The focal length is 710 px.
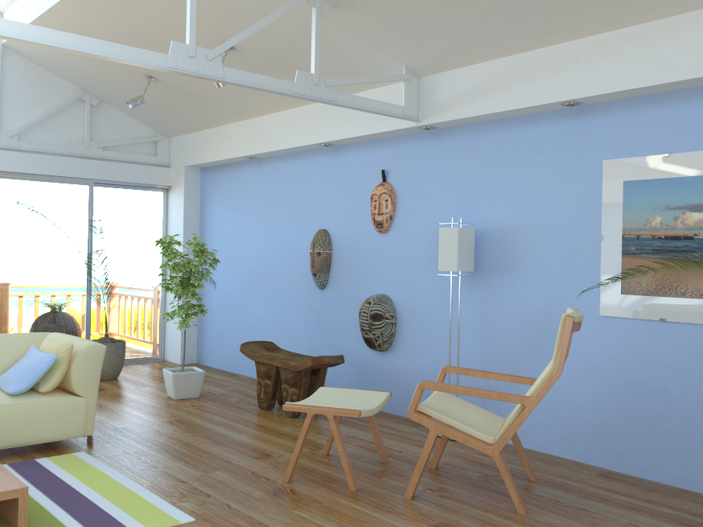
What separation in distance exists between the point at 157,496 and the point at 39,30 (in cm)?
236

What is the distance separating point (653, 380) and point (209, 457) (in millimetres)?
2645

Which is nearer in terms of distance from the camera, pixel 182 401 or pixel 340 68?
pixel 340 68

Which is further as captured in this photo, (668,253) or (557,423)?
(557,423)

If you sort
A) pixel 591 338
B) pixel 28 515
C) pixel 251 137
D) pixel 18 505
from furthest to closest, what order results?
pixel 251 137
pixel 591 338
pixel 28 515
pixel 18 505

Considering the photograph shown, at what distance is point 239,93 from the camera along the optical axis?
6427mm

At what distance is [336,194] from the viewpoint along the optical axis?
621 centimetres

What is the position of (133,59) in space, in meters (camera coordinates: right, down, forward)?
(-1.15, -1.08, 3.78)

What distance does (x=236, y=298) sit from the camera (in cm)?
744

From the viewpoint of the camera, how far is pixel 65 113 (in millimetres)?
7468

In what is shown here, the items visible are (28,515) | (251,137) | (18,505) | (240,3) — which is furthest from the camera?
(251,137)

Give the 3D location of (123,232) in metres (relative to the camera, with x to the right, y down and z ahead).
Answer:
(-2.52, -0.34, 7.92)

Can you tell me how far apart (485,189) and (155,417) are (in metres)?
2.95

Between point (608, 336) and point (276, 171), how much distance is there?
12.3 ft

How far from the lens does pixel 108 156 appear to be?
772 cm

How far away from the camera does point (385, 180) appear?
5728 mm

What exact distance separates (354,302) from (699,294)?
2867mm

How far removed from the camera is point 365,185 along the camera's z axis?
19.4ft

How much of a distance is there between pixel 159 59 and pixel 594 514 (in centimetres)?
325

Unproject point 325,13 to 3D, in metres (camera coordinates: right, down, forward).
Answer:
(-0.17, -1.62, 4.60)

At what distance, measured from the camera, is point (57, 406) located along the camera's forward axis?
438 centimetres

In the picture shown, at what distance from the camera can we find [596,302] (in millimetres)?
4315

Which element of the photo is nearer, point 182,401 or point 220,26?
point 220,26
